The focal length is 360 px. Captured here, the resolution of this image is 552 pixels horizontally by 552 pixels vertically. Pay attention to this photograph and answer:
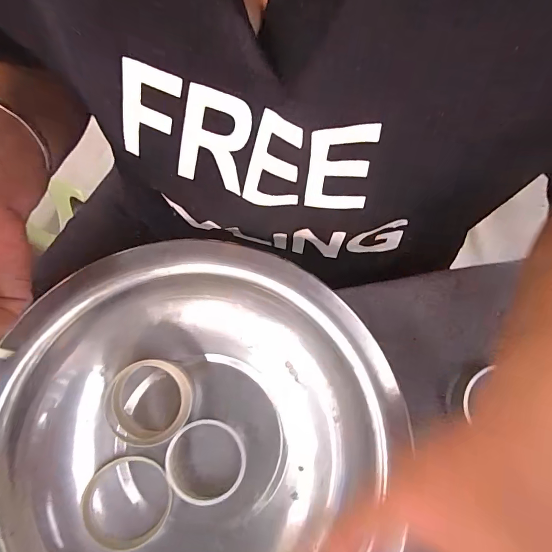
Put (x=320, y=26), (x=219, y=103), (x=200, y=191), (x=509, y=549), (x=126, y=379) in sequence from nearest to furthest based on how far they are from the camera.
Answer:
(x=509, y=549), (x=320, y=26), (x=219, y=103), (x=200, y=191), (x=126, y=379)

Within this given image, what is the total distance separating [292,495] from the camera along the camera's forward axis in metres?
0.274

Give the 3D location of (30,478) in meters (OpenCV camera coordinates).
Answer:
(-0.176, 0.145, 0.246)

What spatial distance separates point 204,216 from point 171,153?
5.3 centimetres

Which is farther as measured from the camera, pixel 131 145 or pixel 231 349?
pixel 231 349

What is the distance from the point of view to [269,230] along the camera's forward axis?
11.24 inches

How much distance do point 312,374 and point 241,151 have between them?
0.182m

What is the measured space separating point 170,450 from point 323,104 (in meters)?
0.270

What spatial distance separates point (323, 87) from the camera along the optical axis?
190 millimetres

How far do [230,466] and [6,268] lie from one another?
22.4 centimetres

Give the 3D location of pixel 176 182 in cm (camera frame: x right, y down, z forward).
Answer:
(-6.9, -6.4, 25.7)

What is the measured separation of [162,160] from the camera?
0.817ft

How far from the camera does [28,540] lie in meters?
0.233

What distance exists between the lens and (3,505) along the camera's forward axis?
0.775 ft

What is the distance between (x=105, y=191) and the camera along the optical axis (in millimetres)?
519

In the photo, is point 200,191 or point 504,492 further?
point 200,191

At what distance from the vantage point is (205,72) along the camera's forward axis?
22.1 centimetres

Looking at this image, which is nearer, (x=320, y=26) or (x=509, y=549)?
(x=509, y=549)

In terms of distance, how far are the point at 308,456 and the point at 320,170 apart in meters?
0.220

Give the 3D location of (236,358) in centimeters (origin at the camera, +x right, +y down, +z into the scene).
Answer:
(-3.6, 7.4, 31.9)

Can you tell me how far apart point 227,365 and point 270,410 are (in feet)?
0.182

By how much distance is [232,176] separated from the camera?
0.251m

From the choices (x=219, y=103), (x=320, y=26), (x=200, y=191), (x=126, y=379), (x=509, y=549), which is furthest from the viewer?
(x=126, y=379)
